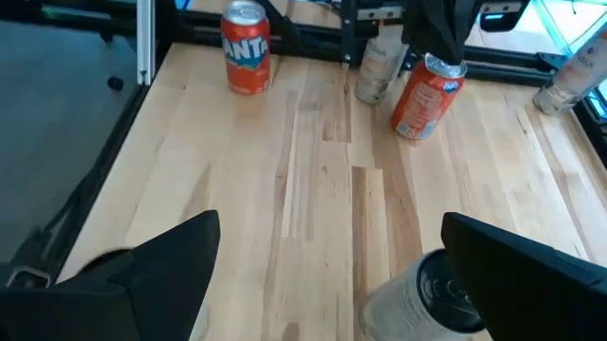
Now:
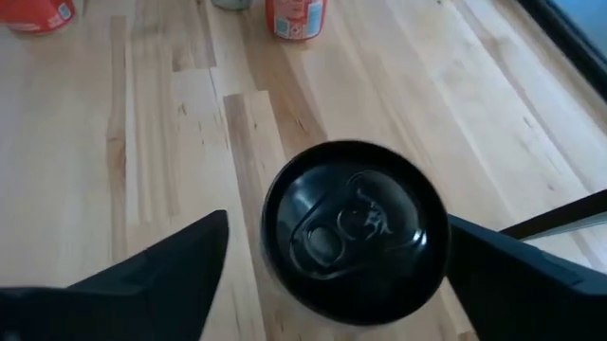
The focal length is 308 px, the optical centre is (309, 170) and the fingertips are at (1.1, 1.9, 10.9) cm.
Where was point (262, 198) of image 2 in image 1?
[366, 245]
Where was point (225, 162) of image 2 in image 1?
[346, 213]
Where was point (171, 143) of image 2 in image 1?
[314, 190]
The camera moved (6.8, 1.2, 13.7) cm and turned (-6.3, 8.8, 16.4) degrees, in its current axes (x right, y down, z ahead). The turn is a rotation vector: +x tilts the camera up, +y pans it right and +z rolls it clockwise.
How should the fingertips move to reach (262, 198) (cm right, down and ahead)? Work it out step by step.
In image 1: (366, 245)
Lens distortion: small
Without the rotation = (366, 245) rotated by (6.3, -8.8, -16.4) degrees = (331, 197)
Parallax in x = 331 - 262 = 69 px
Pixels from centre = 331 - 309 = 22 px
Depth = (focal length * move right - pixels from centre * move ahead) / parallax = (308 * 6.8 - 22 * 13.7) / 69 = (2094.4 - 301.4) / 69 = 1793 / 69 = 26.0 cm
Right of the camera = (x - centre x) * depth / focal length = (262 - 309) * 26.0 / 308 = -4.0 cm
Down from the camera = (y - centre y) * depth / focal length = (198 - 170) * 26.0 / 308 = 2.4 cm
Offset = (right, down, depth) - fingertips = (-4.0, 2.4, 26.0) - (1.1, 1.9, 10.9) = (-5.1, 0.5, 15.1) cm
Would closing now pinch that exact spot? no
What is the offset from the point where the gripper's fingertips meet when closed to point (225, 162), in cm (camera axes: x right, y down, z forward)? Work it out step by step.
In image 1: (346, 213)
Lens distortion: small
Without the rotation = (346, 213) rotated by (6.3, -8.8, -16.4) degrees = (305, 174)
Parallax in x = 305 - 225 = 80 px
Pixels from centre = 305 - 309 = -4 px
Depth = (focal length * move right - pixels from centre * move ahead) / parallax = (308 * 6.8 - (-4) * 13.7) / 80 = (2094.4 - (-54.8)) / 80 = 2149.2 / 80 = 26.9 cm
Right of the camera = (x - centre x) * depth / focal length = (225 - 309) * 26.9 / 308 = -7.3 cm
Down from the camera = (y - centre y) * depth / focal length = (162 - 170) * 26.9 / 308 = -0.7 cm
Offset = (right, down, depth) - fingertips = (-7.3, -0.7, 26.9) - (1.1, 1.9, 10.9) = (-8.4, -2.6, 16.0) cm
Would closing now pinch that exact spot? no
